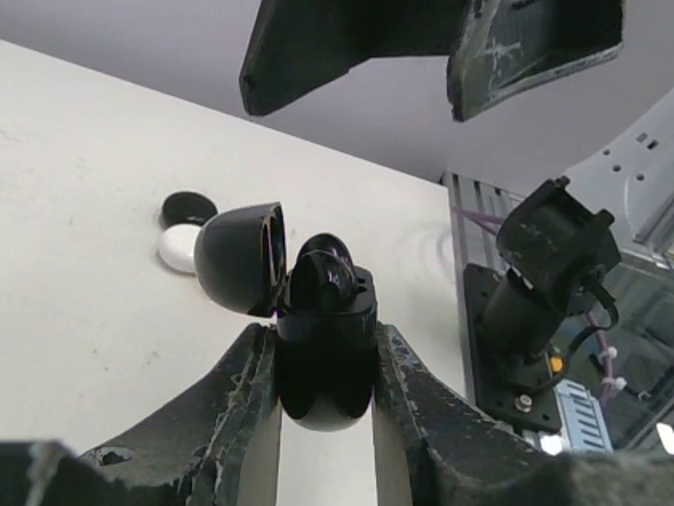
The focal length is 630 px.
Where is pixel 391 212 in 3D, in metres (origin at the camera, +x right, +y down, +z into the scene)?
(0.059, -0.045, 0.692)

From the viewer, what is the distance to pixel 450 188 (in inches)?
31.14

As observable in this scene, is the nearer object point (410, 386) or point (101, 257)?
point (410, 386)

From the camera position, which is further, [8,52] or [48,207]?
[8,52]

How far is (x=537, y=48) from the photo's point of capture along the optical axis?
18.2 cm

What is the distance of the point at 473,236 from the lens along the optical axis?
702 mm

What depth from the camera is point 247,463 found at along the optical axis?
8.4cm

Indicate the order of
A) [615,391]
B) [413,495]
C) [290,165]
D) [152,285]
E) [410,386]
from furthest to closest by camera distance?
[290,165], [615,391], [152,285], [410,386], [413,495]

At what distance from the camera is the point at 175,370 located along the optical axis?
1.399ft

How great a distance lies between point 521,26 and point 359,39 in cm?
8.2

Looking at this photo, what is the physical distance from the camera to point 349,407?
127 mm

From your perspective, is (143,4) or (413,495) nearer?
(413,495)

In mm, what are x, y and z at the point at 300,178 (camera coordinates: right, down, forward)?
(-40, -81, 688)

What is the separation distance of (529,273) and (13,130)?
48.6cm

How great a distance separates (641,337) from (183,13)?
2.055ft

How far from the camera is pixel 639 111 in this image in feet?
2.51

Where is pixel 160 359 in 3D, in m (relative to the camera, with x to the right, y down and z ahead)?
(-0.122, 0.074, 0.430)

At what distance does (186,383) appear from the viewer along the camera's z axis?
1.381 feet

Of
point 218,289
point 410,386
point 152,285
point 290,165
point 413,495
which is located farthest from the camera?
point 290,165

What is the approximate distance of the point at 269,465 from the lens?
11.4cm

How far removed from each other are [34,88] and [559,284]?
562 millimetres

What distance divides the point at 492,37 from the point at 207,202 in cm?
43.4

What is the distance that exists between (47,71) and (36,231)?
0.968 feet
